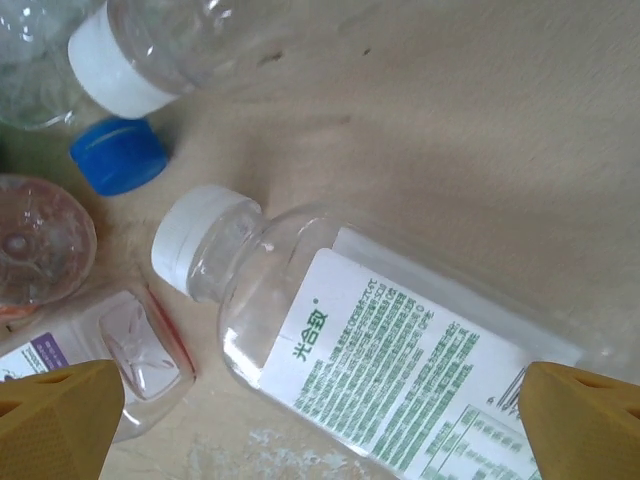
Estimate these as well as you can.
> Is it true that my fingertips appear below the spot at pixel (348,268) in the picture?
yes
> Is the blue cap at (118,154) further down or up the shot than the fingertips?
up
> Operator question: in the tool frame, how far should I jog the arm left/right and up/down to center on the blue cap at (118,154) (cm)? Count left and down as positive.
7.4, -3.6
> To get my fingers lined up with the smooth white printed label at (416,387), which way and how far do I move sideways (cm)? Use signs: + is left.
-2.7
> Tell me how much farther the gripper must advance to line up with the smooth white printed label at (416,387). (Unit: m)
0.011
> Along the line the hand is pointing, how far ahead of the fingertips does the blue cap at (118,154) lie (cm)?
7.1
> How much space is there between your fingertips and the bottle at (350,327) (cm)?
2.1
